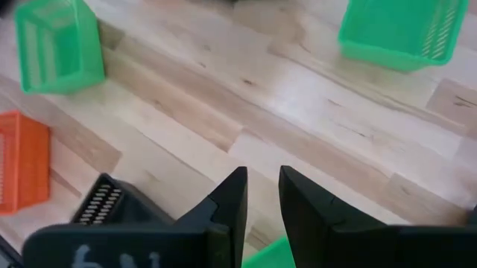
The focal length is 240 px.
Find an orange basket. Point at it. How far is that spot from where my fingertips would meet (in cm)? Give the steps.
Where the fingertips would meet: pixel (264, 177), depth ≈ 10.9 cm
Orange basket: pixel (24, 133), depth ≈ 37.0 cm
Ahead = object depth − fingertip depth = 37.0 − 10.9 = 26.1 cm
Right of the fingertips ≈ -34.5 cm
Down from the fingertips ≈ -2.3 cm
Straight-line distance = √(ahead² + right² + down²) = √(26.1² + (-34.5)² + (-2.3)²) = 43.3 cm
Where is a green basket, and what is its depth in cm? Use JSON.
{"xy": [399, 33], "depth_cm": 31.5}
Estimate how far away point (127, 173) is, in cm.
37.4
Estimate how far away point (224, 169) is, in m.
0.34
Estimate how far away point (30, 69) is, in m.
0.39
